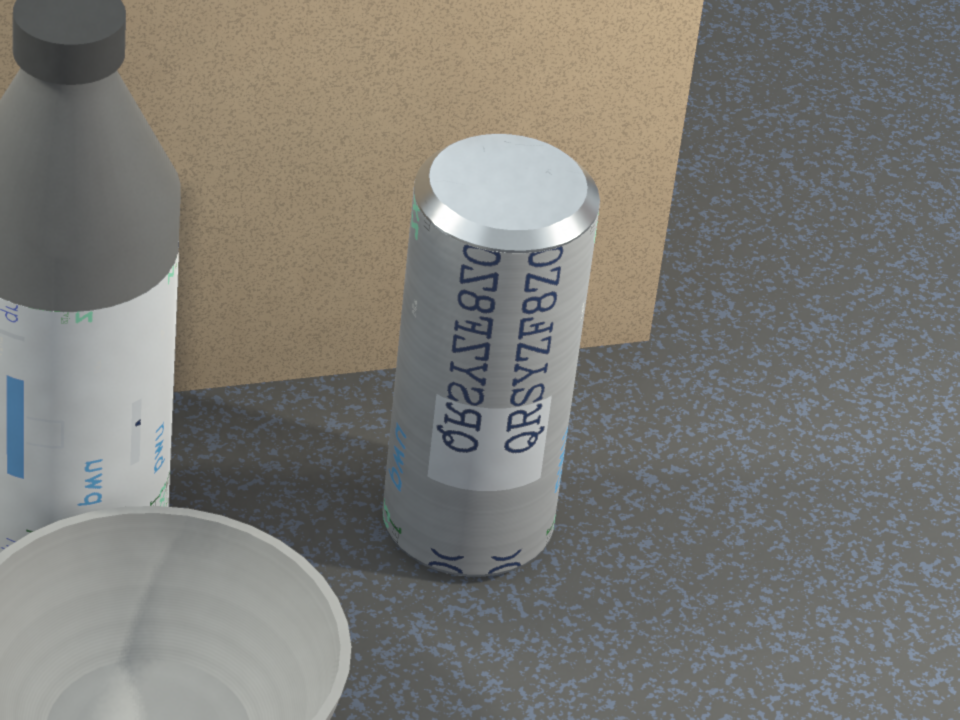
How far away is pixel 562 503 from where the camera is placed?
1035 millimetres

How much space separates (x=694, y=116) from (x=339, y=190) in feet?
0.715

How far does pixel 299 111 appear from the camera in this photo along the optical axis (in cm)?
99.9

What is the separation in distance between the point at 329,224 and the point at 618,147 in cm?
9.5

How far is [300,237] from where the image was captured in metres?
1.031

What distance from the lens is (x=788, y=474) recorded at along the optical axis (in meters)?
1.055

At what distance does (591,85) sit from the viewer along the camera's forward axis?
3.356 feet

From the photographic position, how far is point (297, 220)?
102.6 centimetres

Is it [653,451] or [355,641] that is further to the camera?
[653,451]

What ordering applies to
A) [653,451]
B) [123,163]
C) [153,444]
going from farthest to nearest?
[653,451], [153,444], [123,163]

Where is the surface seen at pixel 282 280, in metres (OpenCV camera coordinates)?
(-0.062, -0.025, 1.041)

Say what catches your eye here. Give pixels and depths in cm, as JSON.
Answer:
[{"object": "bottle", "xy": [82, 276], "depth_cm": 89.8}]

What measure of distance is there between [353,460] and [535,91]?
0.426 ft

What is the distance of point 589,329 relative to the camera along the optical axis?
1.090 meters

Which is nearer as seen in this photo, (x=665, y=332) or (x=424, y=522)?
(x=424, y=522)

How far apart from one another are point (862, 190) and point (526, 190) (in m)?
0.271

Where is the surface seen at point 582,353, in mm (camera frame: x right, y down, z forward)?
(34, -2, 1092)

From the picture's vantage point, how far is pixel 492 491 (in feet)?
3.208
